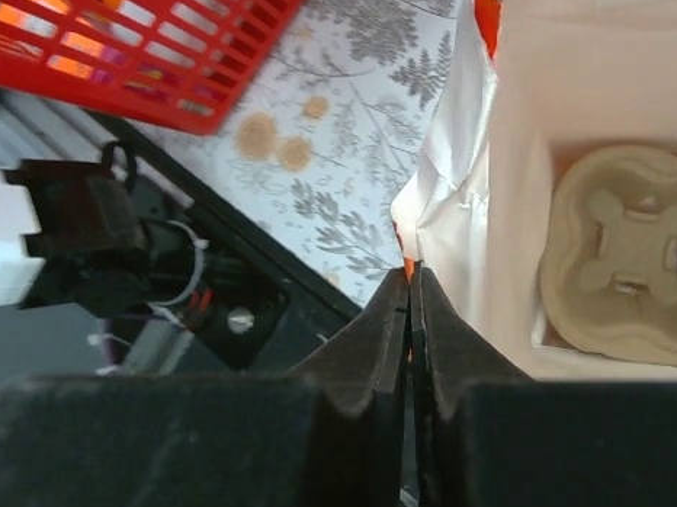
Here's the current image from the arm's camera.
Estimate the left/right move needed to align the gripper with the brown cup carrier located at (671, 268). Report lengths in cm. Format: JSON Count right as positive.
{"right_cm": 12.5}

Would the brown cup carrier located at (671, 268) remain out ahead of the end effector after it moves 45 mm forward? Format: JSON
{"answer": true}

